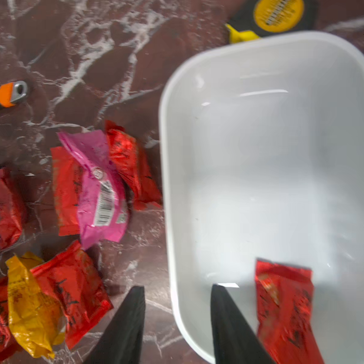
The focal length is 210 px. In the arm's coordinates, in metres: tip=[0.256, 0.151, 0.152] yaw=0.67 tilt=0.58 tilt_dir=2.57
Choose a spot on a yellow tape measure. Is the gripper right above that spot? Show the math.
Yellow tape measure: at (271, 19)
Where the gripper would land: (203, 238)
Offset right in the image ≈ 0.069 m
Offset up in the image ≈ 0.201 m
Image right, in the arm's axes = (cos(yaw), sin(yaw)) = (cos(0.67), sin(0.67)) = (0.784, 0.621)
Image up, in the arm's axes = (-sin(yaw), cos(yaw)) = (-0.621, 0.784)
Move = offset right · image right + offset up · image up = 0.069 · (0.784, 0.621) + 0.201 · (-0.621, 0.784) = (-0.071, 0.200) m
Goal = tip + move = (0.256, 0.151) + (-0.071, 0.200) = (0.185, 0.351) m
Length of the move = √((-0.071)² + 0.200²) = 0.212 m
Lined up (within 0.02 m)? 0.212 ≥ 0.02, so no
